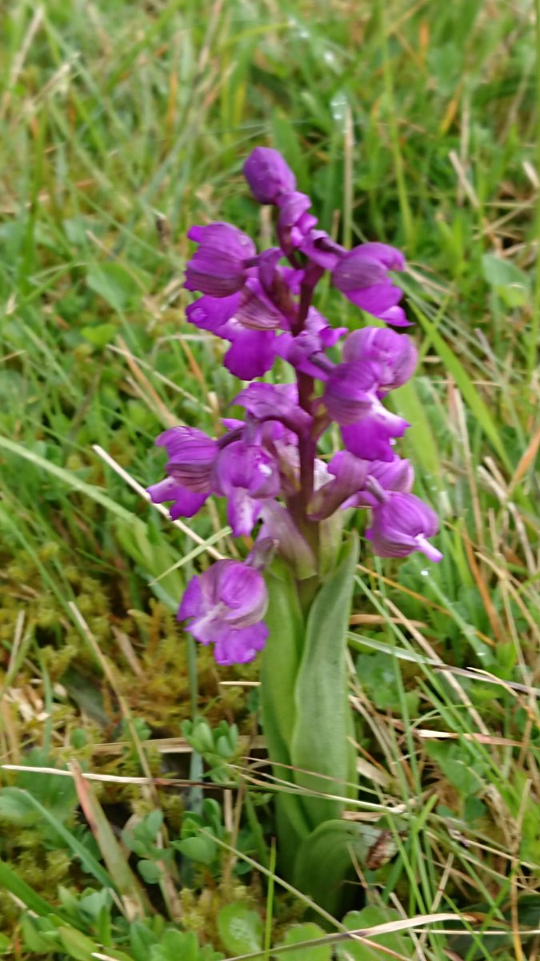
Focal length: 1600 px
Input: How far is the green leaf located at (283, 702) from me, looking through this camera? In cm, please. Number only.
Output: 22.1
